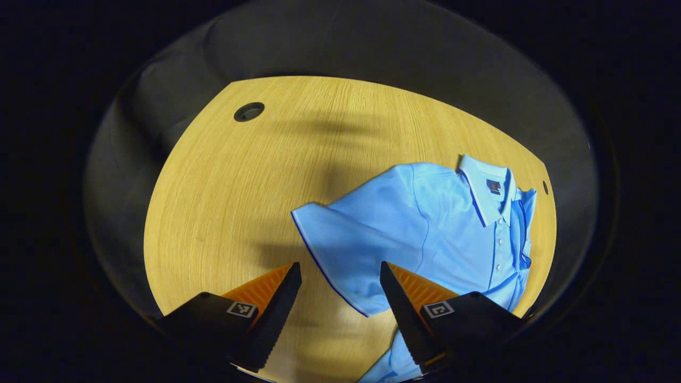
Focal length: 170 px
Estimate depth: the table at column 229, row 202. Use inches. No need to be exact.
About 6 inches

Find the distance between pixel column 459, row 215 and the camera. Use inches. No need to be exact.
About 7 inches

What is the depth value of pixel column 316, row 266 in inches? No need to be exact.
About 6 inches

Estimate the distance from the camera to pixel column 324, row 291. Use inches. No need to be exact.
About 6 inches

